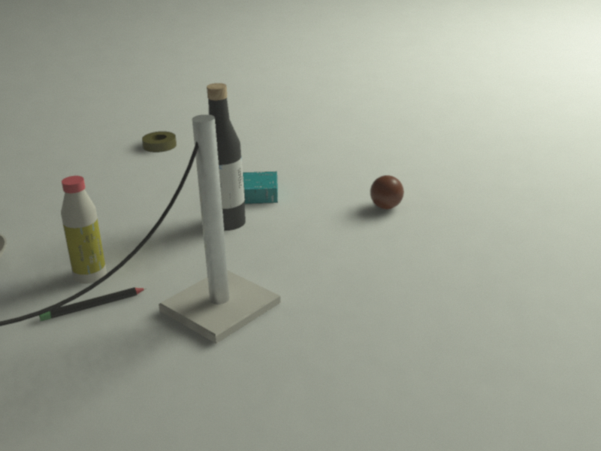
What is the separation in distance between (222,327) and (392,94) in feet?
3.251

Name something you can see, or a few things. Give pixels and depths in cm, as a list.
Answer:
- ball (387,192): 124.3 cm
- bottle (228,158): 117.0 cm

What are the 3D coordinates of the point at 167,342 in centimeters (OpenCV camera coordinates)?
(-16.8, 14.8, 96.9)

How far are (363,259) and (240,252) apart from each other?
0.188 meters

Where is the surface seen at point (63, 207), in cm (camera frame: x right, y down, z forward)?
(-32.7, -2.4, 105.2)

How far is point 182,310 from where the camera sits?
100.6cm

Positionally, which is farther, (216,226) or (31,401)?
(216,226)

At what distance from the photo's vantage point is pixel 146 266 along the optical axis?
3.725 ft

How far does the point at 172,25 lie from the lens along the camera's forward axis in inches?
96.81

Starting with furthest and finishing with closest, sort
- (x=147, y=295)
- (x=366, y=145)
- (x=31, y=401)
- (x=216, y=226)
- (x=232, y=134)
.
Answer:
(x=366, y=145), (x=232, y=134), (x=147, y=295), (x=216, y=226), (x=31, y=401)

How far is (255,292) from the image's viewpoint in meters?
1.039

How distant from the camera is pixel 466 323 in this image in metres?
0.988

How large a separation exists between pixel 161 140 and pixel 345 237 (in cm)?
51.7

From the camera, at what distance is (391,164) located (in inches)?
56.78

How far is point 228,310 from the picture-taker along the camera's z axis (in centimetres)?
100.1

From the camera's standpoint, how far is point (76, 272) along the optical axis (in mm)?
1092

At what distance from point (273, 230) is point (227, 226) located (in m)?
0.075

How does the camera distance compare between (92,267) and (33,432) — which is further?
(92,267)
